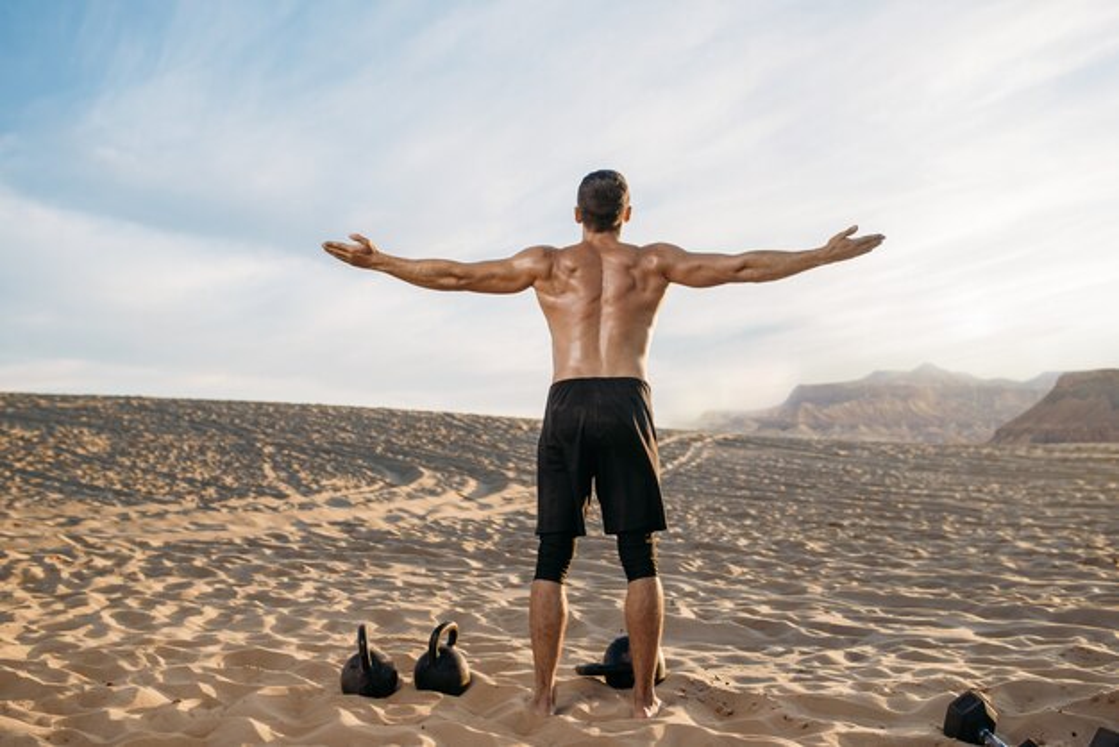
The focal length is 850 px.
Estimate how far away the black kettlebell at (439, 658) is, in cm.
404.7
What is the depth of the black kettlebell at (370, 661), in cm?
395.5
